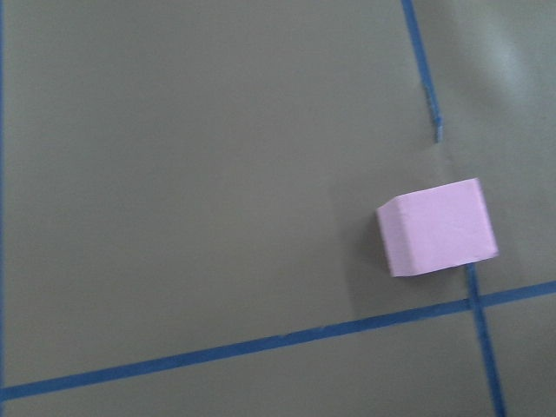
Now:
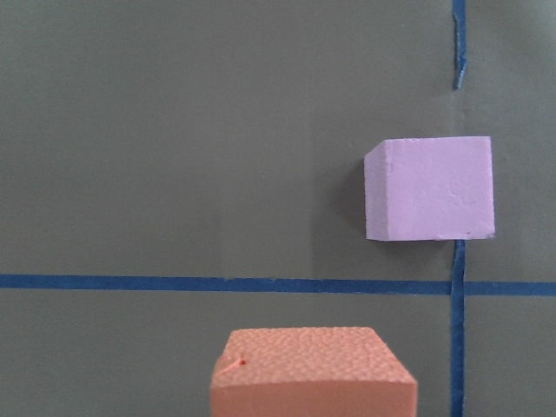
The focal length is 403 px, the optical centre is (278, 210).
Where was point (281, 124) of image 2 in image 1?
[304, 194]
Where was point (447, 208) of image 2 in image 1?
[457, 241]
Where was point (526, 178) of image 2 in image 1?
[509, 202]
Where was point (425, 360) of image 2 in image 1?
[464, 370]
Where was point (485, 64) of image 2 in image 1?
[455, 118]
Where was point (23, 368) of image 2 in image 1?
out of view
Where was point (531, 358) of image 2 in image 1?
[550, 350]
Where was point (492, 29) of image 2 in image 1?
[454, 90]
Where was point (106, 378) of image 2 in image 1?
out of view
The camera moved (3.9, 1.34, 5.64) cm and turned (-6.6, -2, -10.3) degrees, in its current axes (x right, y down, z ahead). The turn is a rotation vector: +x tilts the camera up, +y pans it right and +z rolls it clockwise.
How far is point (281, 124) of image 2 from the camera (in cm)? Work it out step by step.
Match in image 1: (304, 194)
Lens distortion: small
Without the rotation = (304, 194) rotated by (6.6, 2, 10.3) degrees = (325, 153)
Disparity in x = 325 - 281 = 44 px
Pixels from centre = 325 - 278 = 47 px
Depth = (focal length * move right - pixels from centre * move ahead) / disparity = (403 * 3.9 - 47 * 5.64) / 44 = (1571.7 - 265.08) / 44 = 1306.62 / 44 = 29.7 cm
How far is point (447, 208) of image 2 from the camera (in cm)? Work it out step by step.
Match in image 1: (457, 241)
Lens distortion: small
Without the rotation = (457, 241) rotated by (6.6, 2, 10.3) degrees = (468, 228)
Disparity in x = 468 - 447 = 21 px
Pixels from centre = 468 - 278 = 190 px
Depth = (focal length * move right - pixels from centre * move ahead) / disparity = (403 * 3.9 - 190 * 5.64) / 21 = (1571.7 - 1071.6) / 21 = 500.1 / 21 = 23.8 cm
